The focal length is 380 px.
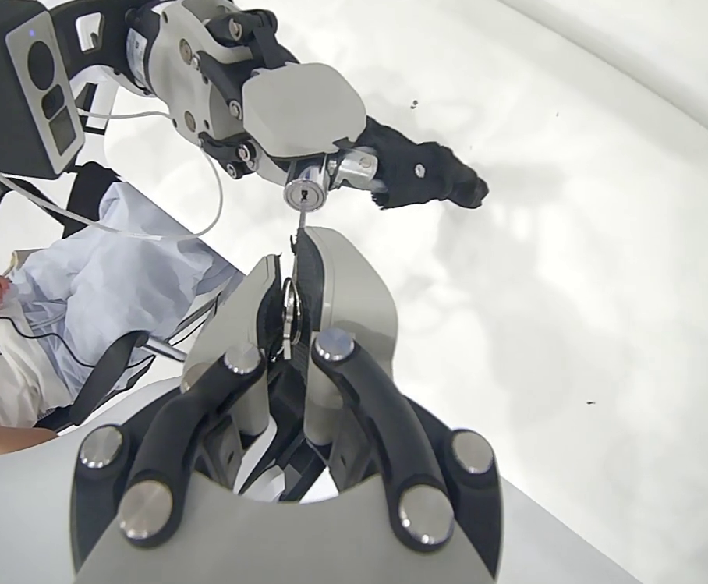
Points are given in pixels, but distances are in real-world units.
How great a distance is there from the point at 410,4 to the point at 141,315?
64.3cm

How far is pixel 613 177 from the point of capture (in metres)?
0.355

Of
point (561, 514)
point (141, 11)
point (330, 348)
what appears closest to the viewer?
point (330, 348)

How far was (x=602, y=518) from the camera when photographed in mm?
417

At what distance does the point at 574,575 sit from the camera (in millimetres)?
1064

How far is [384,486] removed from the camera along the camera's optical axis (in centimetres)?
6.7

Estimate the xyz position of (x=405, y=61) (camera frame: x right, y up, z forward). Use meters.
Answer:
(0.056, 0.249, 0.390)

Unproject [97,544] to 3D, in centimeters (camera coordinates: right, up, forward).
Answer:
(-3.8, -3.8, 5.2)

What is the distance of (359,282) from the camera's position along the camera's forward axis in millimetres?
103

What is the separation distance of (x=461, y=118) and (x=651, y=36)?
0.532 feet

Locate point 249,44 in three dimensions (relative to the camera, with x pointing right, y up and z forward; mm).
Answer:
(-47, 112, 155)

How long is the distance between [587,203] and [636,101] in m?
0.097

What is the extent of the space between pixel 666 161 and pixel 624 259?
9.2cm

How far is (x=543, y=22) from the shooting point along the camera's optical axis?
1.102 ft

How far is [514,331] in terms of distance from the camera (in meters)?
0.413

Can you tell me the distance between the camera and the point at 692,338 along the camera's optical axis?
36.0cm

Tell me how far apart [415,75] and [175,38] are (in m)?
0.293

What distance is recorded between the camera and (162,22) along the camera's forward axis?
166 mm

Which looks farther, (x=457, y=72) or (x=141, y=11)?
(x=457, y=72)

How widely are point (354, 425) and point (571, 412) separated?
405mm

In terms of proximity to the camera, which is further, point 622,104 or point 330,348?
point 622,104

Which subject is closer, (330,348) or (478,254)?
(330,348)

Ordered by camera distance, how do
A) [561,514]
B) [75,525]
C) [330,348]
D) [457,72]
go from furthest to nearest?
1. [561,514]
2. [457,72]
3. [330,348]
4. [75,525]
